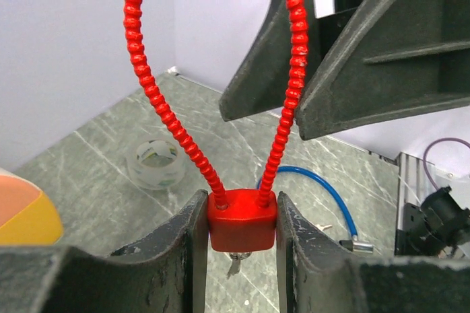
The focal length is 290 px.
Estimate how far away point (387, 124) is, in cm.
76.0
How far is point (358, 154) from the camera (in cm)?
75.5
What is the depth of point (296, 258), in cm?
7.8
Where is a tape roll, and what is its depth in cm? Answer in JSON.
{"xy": [155, 155], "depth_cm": 61.4}
